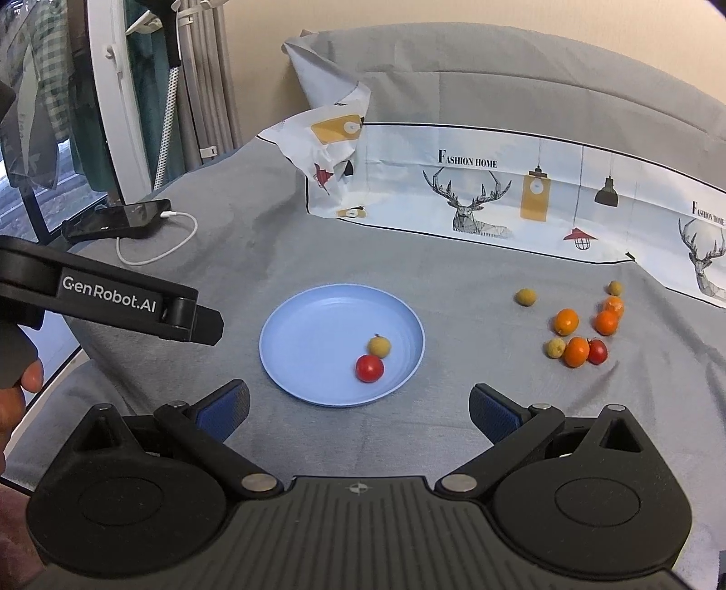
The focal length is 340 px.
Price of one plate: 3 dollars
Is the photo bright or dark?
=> The photo is bright and evenly lit.
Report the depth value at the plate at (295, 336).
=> Somewhere near 42.3 cm.
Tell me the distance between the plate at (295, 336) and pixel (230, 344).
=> The distance is about 8.8 cm.
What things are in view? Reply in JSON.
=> ["blue plate", "small round red, orange and yellow-green items", "grey cloth", "printed border with deer heads and lamps", "black gripper", "black device with a white cable", "window", "curtain", "part of a hand"]
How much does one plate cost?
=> One plate costs 3 dollars.
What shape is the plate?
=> The plate is round.
